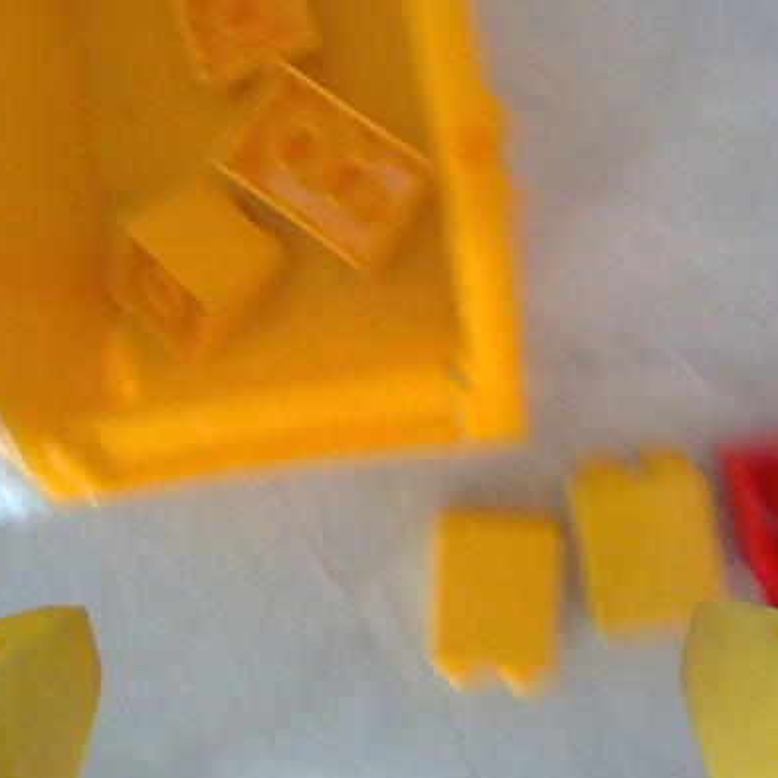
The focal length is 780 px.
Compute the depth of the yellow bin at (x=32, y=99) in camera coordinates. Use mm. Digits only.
196
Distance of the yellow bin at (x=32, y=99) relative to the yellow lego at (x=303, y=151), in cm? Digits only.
7.0
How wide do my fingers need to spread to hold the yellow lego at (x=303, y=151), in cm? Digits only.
3.1
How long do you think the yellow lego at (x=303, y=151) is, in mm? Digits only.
50
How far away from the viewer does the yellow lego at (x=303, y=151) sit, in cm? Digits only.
19.6
